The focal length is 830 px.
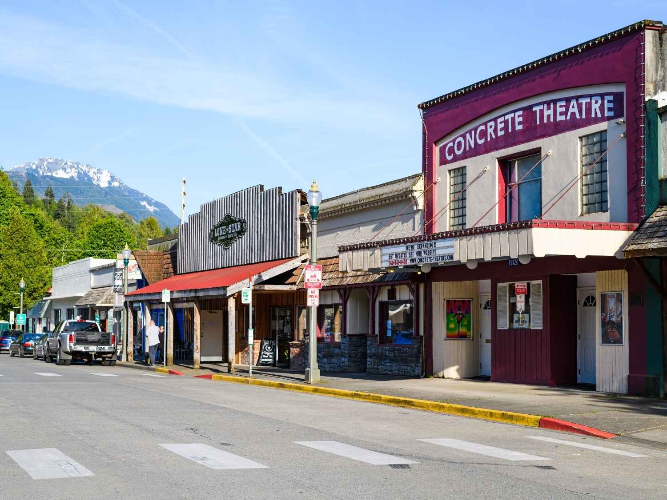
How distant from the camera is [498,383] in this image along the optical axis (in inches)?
813

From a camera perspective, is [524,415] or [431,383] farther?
[431,383]

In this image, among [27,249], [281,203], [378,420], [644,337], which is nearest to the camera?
[378,420]

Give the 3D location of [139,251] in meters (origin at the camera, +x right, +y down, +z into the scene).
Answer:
(-9.24, 0.10, 39.50)

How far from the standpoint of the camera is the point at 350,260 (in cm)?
2259

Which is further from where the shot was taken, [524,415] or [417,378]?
[417,378]

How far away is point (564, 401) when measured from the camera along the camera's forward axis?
1623 cm

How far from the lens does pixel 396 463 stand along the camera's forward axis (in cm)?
943

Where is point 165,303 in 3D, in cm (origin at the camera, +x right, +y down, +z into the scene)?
(-632, 201, 3109)

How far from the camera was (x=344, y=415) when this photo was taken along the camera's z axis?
48.5 feet

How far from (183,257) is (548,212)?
22620mm

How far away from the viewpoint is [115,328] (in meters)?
47.0

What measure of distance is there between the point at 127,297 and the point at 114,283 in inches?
193

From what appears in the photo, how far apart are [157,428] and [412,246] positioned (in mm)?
9673

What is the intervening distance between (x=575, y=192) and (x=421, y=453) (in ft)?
32.5

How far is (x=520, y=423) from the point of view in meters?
14.1

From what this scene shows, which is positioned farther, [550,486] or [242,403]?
[242,403]

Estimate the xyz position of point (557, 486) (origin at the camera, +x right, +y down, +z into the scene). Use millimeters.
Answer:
(2260, 2385, 8352)

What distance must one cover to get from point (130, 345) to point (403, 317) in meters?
15.6

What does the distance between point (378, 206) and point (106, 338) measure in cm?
1337

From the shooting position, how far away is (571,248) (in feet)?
52.9

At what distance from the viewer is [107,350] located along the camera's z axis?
3225cm

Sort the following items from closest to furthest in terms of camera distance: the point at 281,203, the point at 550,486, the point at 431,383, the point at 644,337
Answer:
the point at 550,486
the point at 644,337
the point at 431,383
the point at 281,203
